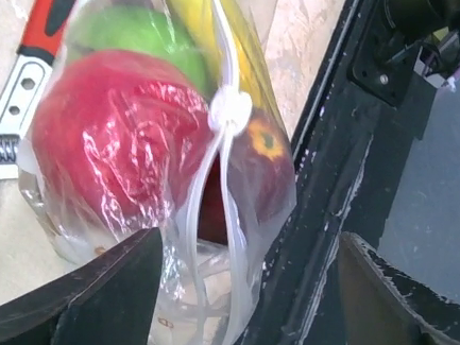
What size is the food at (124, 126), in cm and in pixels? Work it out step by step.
Real span ≈ 6.6 cm
Endpoints: (81, 209), (160, 60)
Span in pixels = √((160 - 81)² + (209 - 60)²) = 169 px
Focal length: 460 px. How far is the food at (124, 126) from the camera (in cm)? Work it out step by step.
Depth = focal length · real span / span in pixels = 460 · 6.6 / 169 = 18.0 cm
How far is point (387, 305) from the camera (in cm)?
8.7
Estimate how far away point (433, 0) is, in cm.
42.1
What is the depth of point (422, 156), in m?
0.488
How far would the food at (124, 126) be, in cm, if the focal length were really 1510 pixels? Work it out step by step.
Depth = focal length · real span / span in pixels = 1510 · 6.6 / 169 = 59.0 cm
